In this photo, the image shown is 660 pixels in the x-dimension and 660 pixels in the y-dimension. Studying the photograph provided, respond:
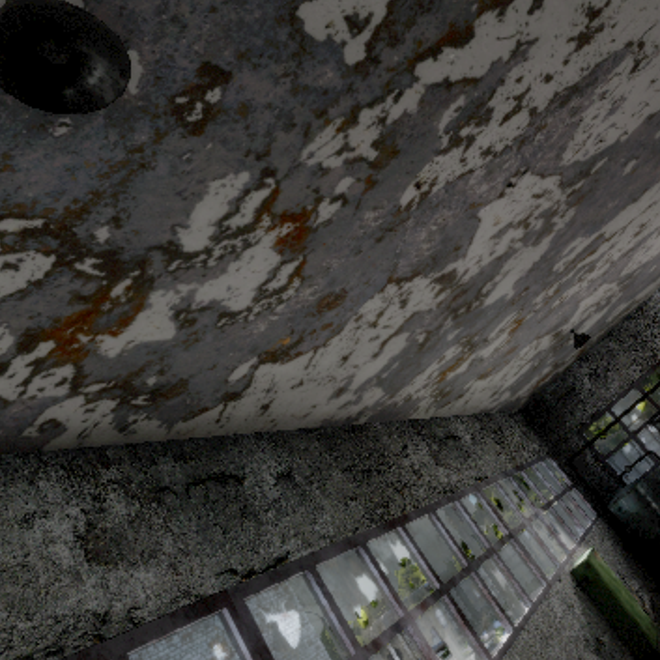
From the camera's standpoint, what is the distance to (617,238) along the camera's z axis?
1165 centimetres

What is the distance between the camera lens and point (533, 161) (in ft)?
22.8

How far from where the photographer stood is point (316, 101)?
4.37m

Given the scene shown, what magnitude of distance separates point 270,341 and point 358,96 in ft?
10.3

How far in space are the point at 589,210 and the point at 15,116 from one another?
8555 mm

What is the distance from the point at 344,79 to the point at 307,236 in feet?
5.51

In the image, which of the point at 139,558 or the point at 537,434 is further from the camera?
the point at 537,434

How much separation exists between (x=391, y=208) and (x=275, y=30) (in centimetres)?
262

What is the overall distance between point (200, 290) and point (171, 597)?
2.81 m

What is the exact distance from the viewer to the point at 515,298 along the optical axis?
1077cm

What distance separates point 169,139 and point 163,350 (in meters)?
2.42

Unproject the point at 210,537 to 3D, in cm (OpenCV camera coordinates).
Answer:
(-120, 215, 679)

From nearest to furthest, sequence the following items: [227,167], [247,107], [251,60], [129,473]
[251,60], [247,107], [227,167], [129,473]

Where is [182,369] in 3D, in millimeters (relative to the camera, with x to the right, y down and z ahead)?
(-1426, 359, 6335)

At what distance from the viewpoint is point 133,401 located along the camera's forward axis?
6.31 metres

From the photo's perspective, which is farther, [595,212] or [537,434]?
[537,434]

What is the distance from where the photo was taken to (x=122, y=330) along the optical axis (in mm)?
5323

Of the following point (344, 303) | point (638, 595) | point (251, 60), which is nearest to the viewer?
point (251, 60)

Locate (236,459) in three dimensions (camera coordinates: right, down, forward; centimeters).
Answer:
(-112, 159, 802)

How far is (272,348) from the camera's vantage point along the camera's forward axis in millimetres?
7038

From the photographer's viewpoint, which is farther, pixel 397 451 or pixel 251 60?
pixel 397 451

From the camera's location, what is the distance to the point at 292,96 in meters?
4.21

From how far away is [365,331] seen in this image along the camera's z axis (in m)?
8.13
